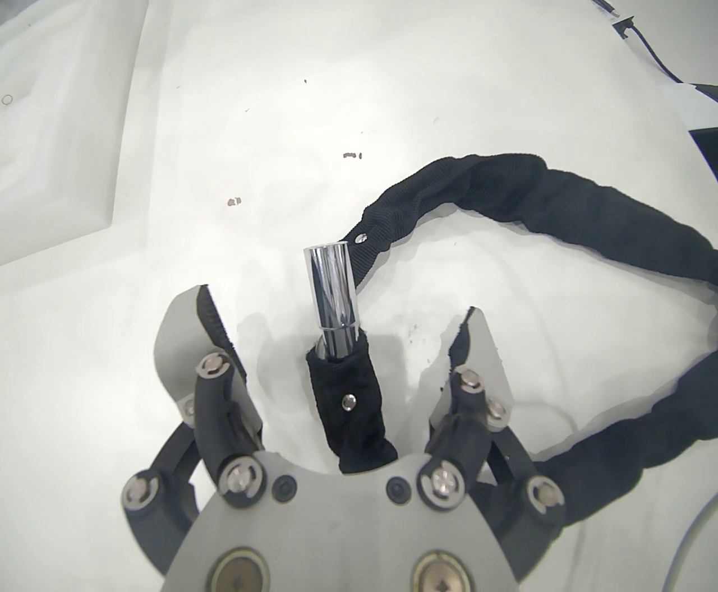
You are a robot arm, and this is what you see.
what depth is the counter at column 449, row 112 at
Options: 71.2cm | 7.8cm | 16.3cm | 34.0cm
Answer:
16.3cm
How far does the point at column 114, row 428 lie from the point of view of this shot?
Options: 3.3cm | 14.8cm | 7.0cm
Answer:
14.8cm
Compute the depth of the point at column 298, row 166 in camera coordinates.
Options: 17.0cm | 26.1cm
Answer:
17.0cm
Is it the case that the point at column 577, row 390 lies farther from the camera than the point at column 131, row 111?
Options: No | Yes
Answer:
No
I'm checking: the point at column 492, row 143 further than 30cm from the camera?
Options: No | Yes
Answer:
No
Please verify whether the lens is less than 20cm from the point at column 206, row 352.
Options: Yes | No
Answer:
Yes
